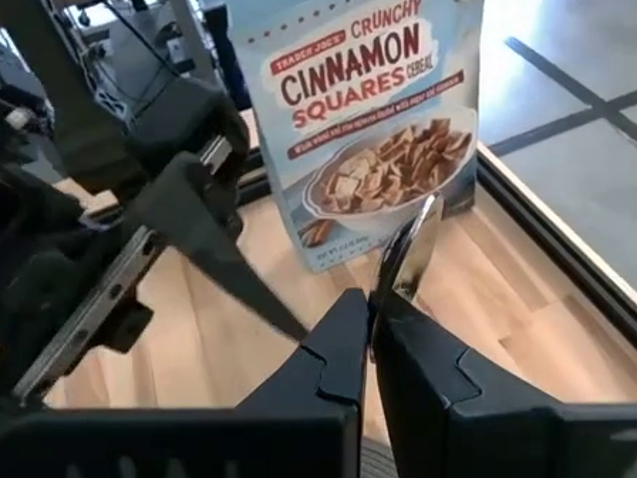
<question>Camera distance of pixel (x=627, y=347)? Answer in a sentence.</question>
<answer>From the viewpoint of this photo, pixel (x=627, y=347) is 40.1 cm away.</answer>
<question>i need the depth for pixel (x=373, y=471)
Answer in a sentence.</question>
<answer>In this image, the depth of pixel (x=373, y=471) is roughly 37.8 cm.</answer>
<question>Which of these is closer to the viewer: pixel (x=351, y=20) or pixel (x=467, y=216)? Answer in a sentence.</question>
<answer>Between pixel (x=467, y=216) and pixel (x=351, y=20), the nearer to the camera turns out to be pixel (x=351, y=20).</answer>
